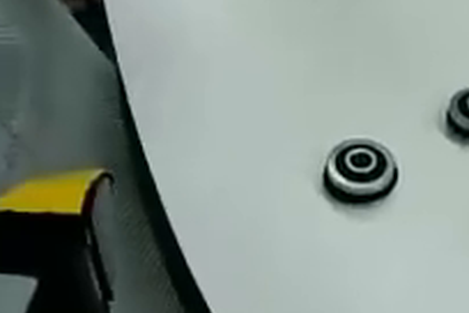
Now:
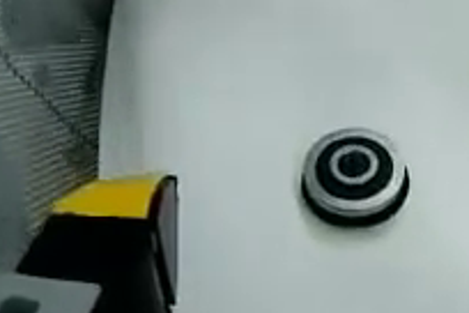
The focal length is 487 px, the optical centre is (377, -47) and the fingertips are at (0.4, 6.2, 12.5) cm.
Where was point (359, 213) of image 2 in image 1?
[367, 192]
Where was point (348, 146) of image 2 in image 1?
[354, 149]
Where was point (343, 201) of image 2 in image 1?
[357, 184]
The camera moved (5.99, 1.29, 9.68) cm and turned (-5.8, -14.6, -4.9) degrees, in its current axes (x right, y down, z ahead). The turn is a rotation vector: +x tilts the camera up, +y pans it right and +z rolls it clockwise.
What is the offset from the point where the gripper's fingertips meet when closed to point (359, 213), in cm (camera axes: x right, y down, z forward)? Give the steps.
Match in image 1: (367, 192)
Lens distortion: noticeable, but triangulation still works here
Without the rotation = (367, 192) rotated by (5.8, 14.6, 4.9) degrees = (473, 141)
Disparity in x = 473 - 359 = 114 px
Pixels from centre = 473 - 377 = 96 px
Depth = (focal length × move right - pixels from centre × move ahead) / disparity = (487 × 5.99 - 96 × 9.68) / 114 = (2917.13 - 929.28) / 114 = 1987.85 / 114 = 17.4 cm
Right of the camera ≈ -0.7 cm
Down from the camera ≈ 10.3 cm
Offset = (right, down, depth) - fingertips = (-0.7, 10.3, 17.4) - (0.4, 6.2, 12.5) = (-1.1, 4.1, 4.9) cm
Would the fingertips close on that exact spot? no
